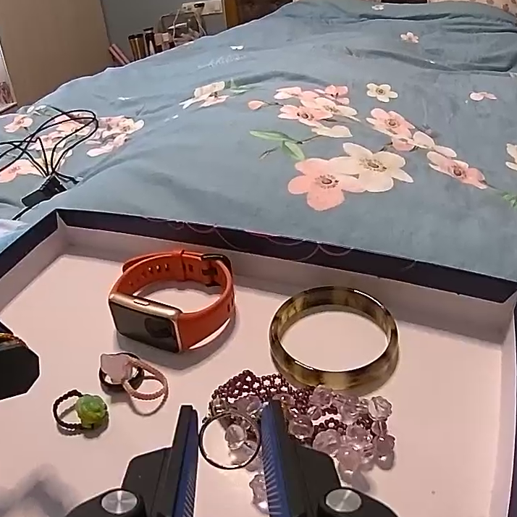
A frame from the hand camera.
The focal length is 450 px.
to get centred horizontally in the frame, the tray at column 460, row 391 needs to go left.
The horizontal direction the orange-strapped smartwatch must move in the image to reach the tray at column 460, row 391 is right.
